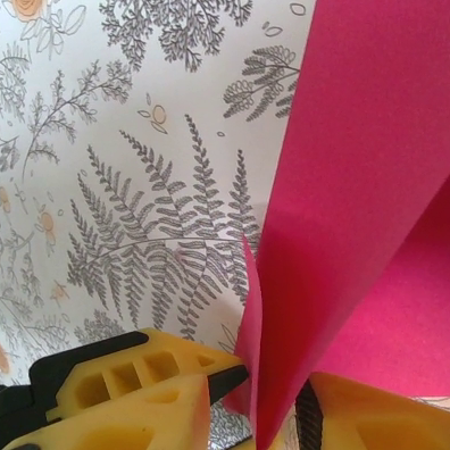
[request] Along the line the hand is pointing, how far ahead of the fingertips does the paper near <436, 30> lie? Tell me briefly.
[reply] About 1.7 in along the axis.
[request] Left or right: where is the paper near <436, 30> relative to the jaws? Tell me briefly.
[reply] Right for the paper near <436, 30>.
[request] Homework: given the wrist camera view, must the robot's hand move up or down to point directly at the paper near <436, 30>? Answer in a sentence.
[reply] Nudge it up.
